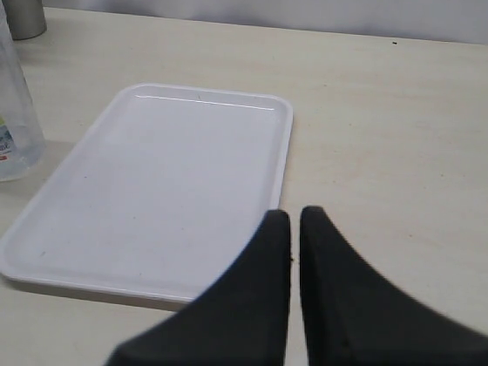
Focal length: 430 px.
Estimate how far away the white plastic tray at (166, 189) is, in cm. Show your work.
Physical size ~ 20.7 cm
Opposite edges: (52, 176), (277, 206)
Apparent size = sqrt((277 - 52)**2 + (206 - 176)**2) = 227 px
Depth = focal length * physical size / apparent size = 430 * 20.7 / 227 = 39.2 cm
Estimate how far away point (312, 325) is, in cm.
9.2
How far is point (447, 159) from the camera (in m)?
0.451
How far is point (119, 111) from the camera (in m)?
0.482
